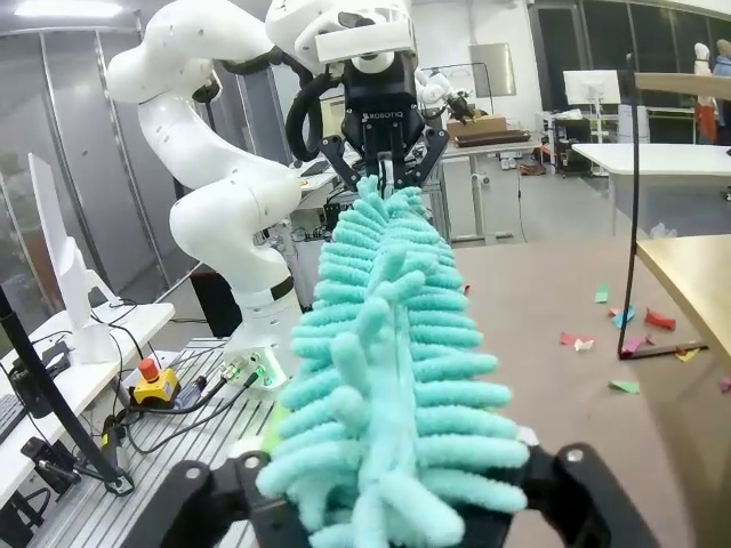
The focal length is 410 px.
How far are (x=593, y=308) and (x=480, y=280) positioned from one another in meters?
0.216

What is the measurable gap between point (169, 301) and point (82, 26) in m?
2.664

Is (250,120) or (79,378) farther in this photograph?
(250,120)

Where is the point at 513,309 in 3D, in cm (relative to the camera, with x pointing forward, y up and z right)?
(61.2, -4.0, 23.0)

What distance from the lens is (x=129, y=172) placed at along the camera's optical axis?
3257 millimetres

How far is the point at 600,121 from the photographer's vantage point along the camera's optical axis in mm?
4324

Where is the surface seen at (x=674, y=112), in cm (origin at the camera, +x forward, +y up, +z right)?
(481.9, 274.6, 493.2)

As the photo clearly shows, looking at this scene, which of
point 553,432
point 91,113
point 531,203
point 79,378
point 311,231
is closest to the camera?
point 553,432

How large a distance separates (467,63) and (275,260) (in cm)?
600.2

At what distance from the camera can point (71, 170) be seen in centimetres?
260.3

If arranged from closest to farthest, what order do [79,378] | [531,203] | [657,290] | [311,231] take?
[657,290]
[79,378]
[311,231]
[531,203]

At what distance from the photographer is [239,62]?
0.576 meters

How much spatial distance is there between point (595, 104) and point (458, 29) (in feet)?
7.595

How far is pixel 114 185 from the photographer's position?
3.095 metres

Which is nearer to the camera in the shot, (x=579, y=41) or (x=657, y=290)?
(x=657, y=290)

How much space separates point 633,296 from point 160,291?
12.984 ft

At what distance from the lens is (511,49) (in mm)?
5285

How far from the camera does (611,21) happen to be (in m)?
4.742

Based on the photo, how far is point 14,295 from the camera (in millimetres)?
2052

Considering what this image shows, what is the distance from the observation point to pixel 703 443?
30.2cm

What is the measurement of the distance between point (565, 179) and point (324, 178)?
334.8 cm

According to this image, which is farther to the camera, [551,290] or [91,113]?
[91,113]

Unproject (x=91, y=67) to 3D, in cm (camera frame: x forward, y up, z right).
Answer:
(263.9, 187.2, -236.3)
